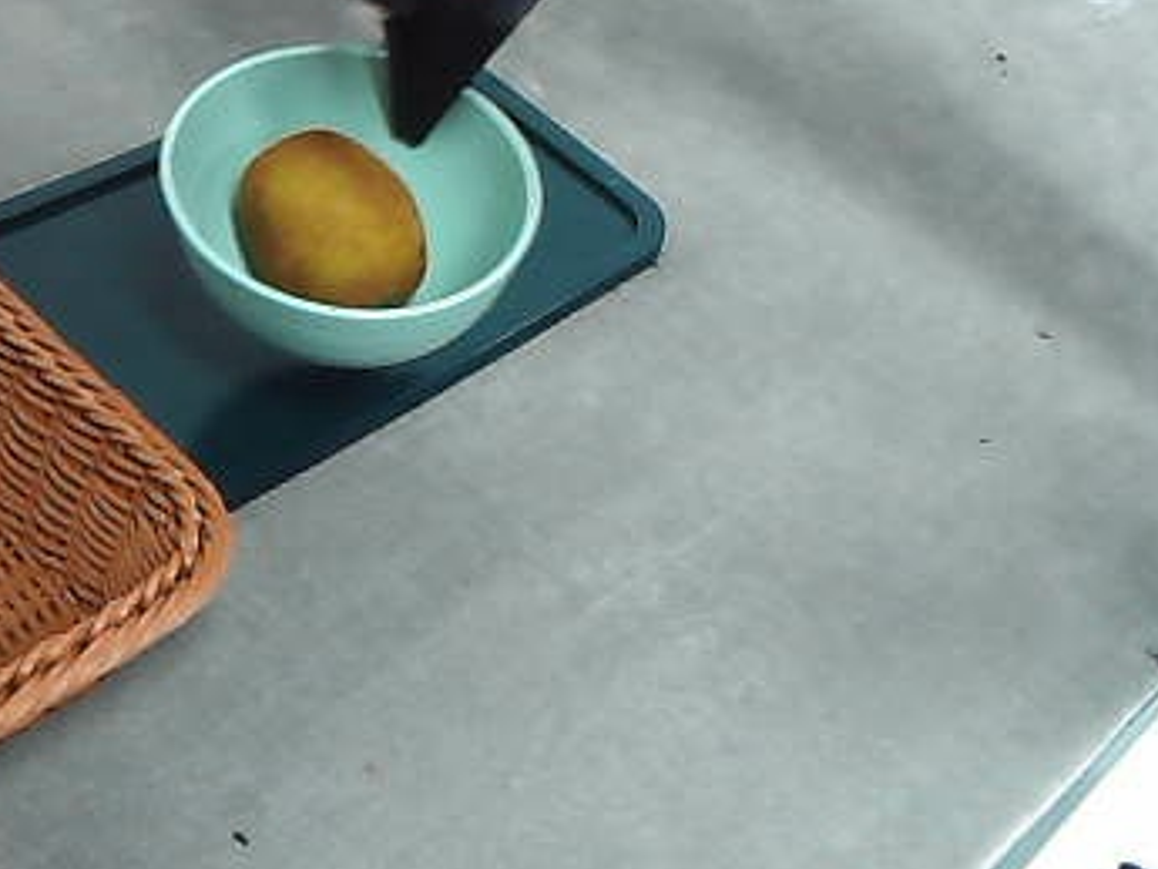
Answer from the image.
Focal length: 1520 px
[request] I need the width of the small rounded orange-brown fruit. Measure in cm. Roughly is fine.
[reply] about 6cm
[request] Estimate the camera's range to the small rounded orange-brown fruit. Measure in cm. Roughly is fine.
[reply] about 53cm
